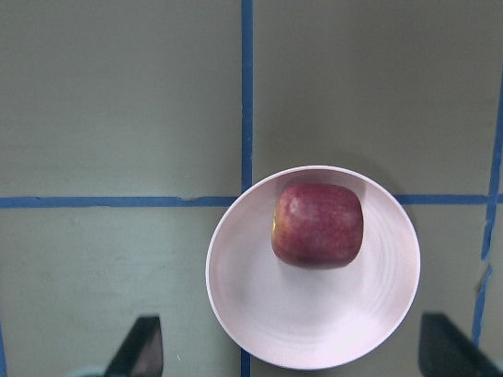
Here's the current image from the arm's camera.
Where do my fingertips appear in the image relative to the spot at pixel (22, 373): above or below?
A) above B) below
A)

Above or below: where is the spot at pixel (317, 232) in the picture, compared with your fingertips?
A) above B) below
A)

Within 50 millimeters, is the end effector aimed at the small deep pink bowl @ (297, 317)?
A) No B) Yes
A)

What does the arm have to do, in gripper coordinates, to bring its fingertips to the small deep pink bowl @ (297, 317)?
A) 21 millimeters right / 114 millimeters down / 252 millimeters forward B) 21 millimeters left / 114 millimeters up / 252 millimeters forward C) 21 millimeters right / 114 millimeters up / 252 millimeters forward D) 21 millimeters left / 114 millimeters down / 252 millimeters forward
A)

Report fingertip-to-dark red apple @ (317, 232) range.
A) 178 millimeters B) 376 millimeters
A)

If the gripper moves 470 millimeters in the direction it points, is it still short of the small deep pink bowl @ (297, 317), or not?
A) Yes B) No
B)

